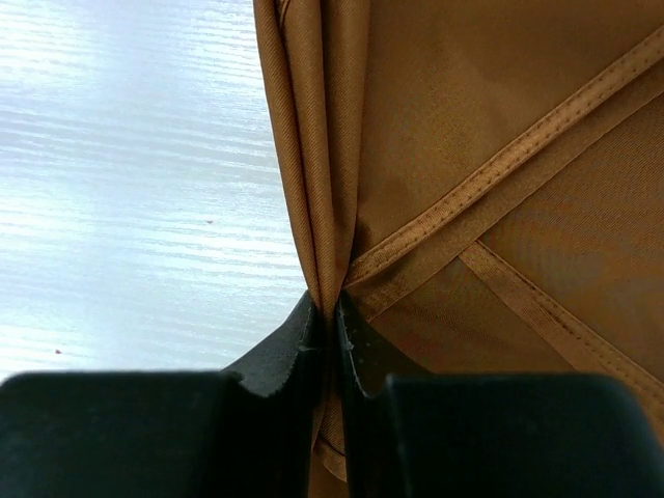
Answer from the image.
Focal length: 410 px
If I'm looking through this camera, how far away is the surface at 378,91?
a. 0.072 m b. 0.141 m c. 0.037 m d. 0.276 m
b.
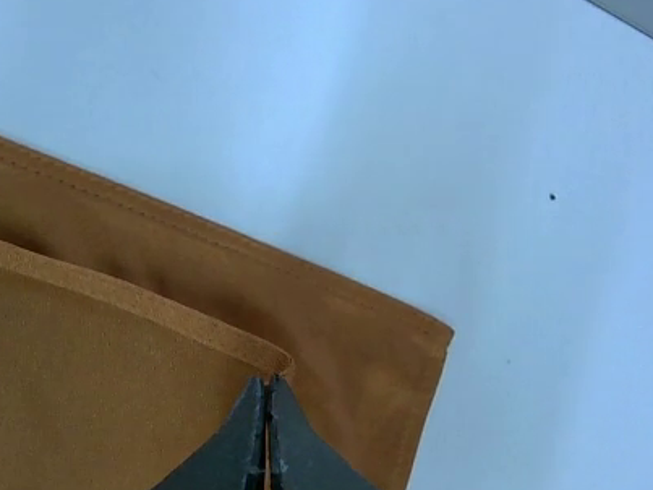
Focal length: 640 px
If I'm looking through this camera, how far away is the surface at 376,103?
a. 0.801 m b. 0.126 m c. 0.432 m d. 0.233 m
d.
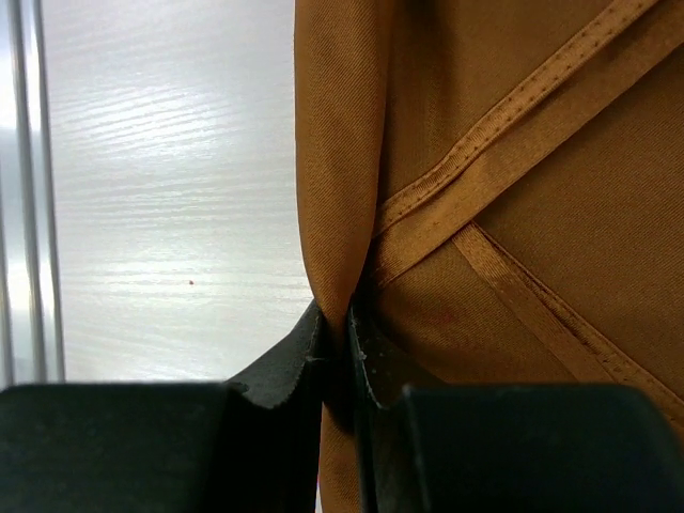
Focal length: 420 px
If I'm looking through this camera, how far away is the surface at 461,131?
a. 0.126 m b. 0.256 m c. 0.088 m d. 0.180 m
a.
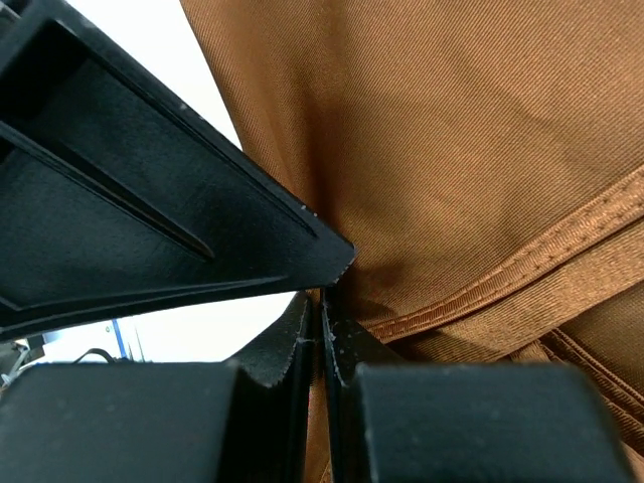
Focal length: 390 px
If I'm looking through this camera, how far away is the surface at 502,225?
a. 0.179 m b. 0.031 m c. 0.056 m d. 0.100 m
d.
